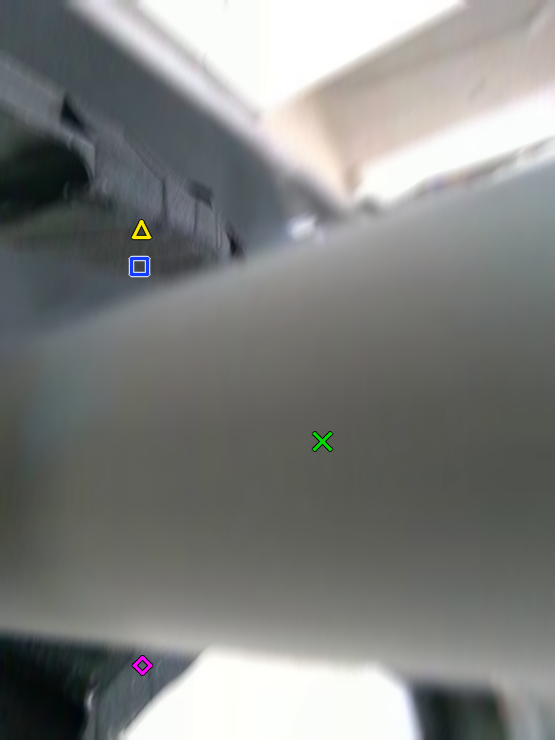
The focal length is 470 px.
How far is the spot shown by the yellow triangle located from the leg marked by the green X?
They're about 4.5 cm apart.
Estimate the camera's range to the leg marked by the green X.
About 4.1 cm from the camera.
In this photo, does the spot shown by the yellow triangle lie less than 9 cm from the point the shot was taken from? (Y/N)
Y
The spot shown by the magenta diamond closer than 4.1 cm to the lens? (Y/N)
N
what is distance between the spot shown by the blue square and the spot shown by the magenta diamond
It's about 6.1 cm.
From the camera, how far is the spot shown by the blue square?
I'd say 8.1 cm.
